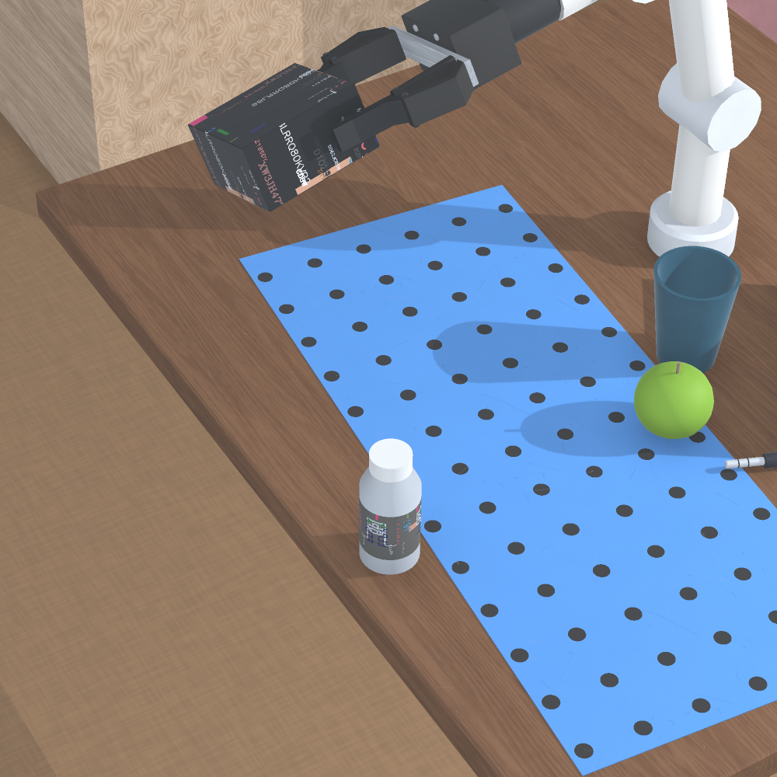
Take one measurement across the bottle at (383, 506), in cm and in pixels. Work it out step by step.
Real size ≈ 4.2 cm
Edges: (359, 506), (420, 506)
Size in pixels = 420 - 359 = 61 px
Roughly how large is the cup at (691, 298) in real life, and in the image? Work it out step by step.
Real size ≈ 9.0 cm
Edges: (678, 360), (703, 247)
Size in pixels = √((703 - 678)² + (360 - 247)²) = 116 px
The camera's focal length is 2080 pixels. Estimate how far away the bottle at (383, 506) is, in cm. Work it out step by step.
Distance from the camera = focal length × real size / size in pixels = 2080 × 4.2 / 61 = 143.2 cm
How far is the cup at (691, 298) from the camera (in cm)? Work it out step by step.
Distance from the camera = focal length × real size / size in pixels = 2080 × 9.0 / 116 = 161.4 cm
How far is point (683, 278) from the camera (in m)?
1.631
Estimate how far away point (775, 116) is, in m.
1.896
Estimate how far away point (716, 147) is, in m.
1.647
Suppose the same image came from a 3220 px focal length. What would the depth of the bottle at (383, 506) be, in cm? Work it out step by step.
Distance from the camera = focal length × real size / size in pixels = 3220 × 4.2 / 61 = 221.7 cm
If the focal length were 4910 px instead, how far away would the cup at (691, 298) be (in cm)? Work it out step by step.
Distance from the camera = focal length × real size / size in pixels = 4910 × 9.0 / 116 = 380.9 cm
